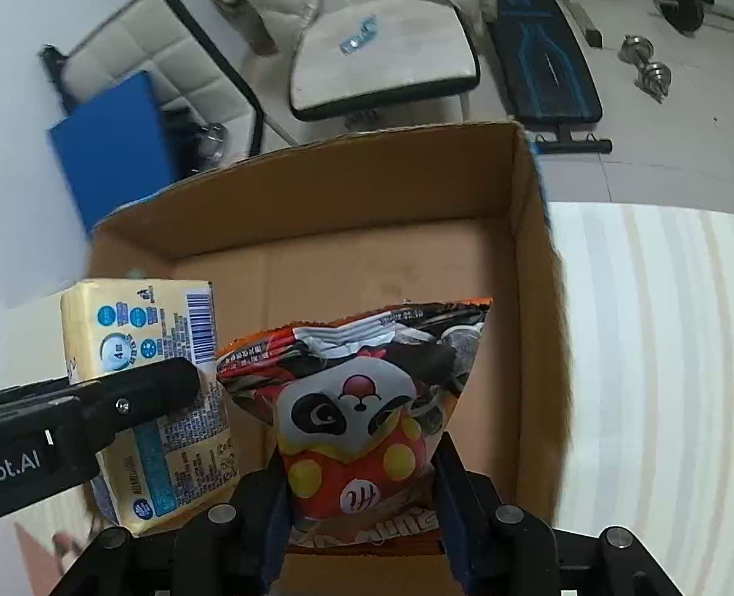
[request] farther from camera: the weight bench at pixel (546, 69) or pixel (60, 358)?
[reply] It would be the weight bench at pixel (546, 69).
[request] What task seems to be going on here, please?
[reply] Moving packaged goods into or out of a box
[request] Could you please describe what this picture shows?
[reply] A black gripper holds a colourful snack bag with a cartoon panda over an open cardboard box, with another gripper arm and a pale yellow package on the left and chairs and exercise equipment in the background.
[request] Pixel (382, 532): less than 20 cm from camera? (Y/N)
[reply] Y
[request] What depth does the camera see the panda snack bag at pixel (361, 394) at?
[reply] Roughly 8.8 cm from the viewpoint.
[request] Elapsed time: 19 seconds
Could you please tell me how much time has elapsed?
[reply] 19 seconds
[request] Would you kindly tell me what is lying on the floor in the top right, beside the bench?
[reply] It is a silver metal dumbbell.
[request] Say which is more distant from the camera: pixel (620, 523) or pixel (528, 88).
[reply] Pixel (528, 88) lies farther out.
